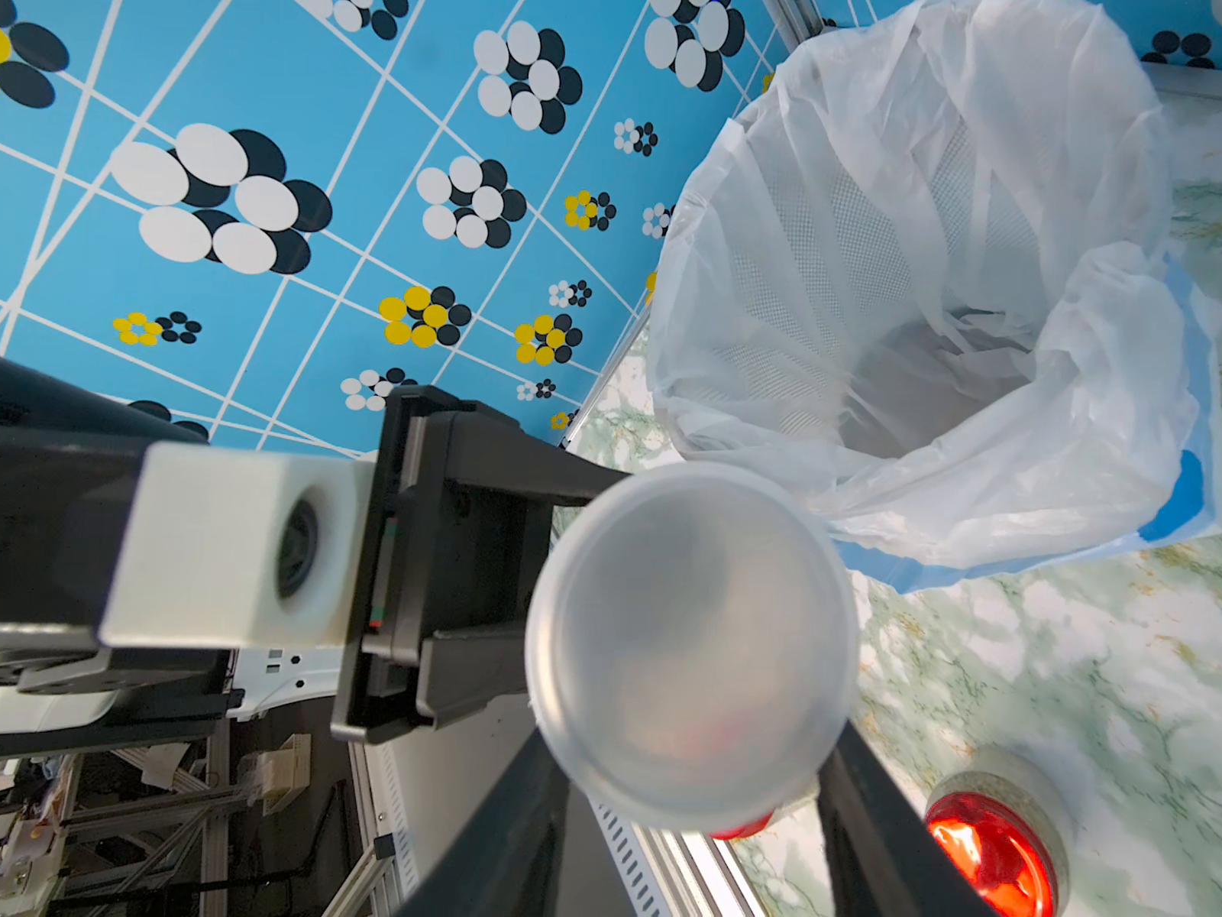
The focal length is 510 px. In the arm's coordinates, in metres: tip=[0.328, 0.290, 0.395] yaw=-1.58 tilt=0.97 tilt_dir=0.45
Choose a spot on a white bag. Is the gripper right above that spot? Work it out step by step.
White bag: pixel (918, 322)
Spot straight below the gripper: (682, 740)
Offset right in the picture ≈ 0.020 m
Offset up in the picture ≈ 0.273 m
Picture right, in the arm's axes = (cos(yaw), sin(yaw)) = (cos(-1.58), sin(-1.58)) = (-0.009, -1.000)
Picture up, in the arm's axes = (-sin(yaw), cos(yaw)) = (1.000, -0.009)
Move = offset right · picture right + offset up · picture up = 0.020 · (-0.009, -1.000) + 0.273 · (1.000, -0.009) = (0.273, -0.022) m
Goal = tip + move = (0.328, 0.290) + (0.273, -0.022) = (0.601, 0.268) m
Length of the move = √(0.273² + (-0.022)²) = 0.274 m
Lined up (within 0.02 m)? 0.274 ≥ 0.02, so no
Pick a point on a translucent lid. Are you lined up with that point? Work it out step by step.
Translucent lid: pixel (754, 689)
Spot straight below the gripper: (682, 740)
Offset right in the picture ≈ 0.018 m
Offset up in the picture ≈ 0.008 m
Picture right, in the arm's axes = (cos(yaw), sin(yaw)) = (cos(-1.58), sin(-1.58)) = (-0.009, -1.000)
Picture up, in the arm's axes = (-sin(yaw), cos(yaw)) = (1.000, -0.009)
Move = offset right · picture right + offset up · picture up = 0.018 · (-0.009, -1.000) + 0.008 · (1.000, -0.009) = (0.008, -0.018) m
Goal = tip + move = (0.328, 0.290) + (0.008, -0.018) = (0.336, 0.272) m
Length of the move = √(0.008² + (-0.018)²) = 0.01970 m
Lined up (within 0.02 m)? 0.01970 < 0.02, so yes
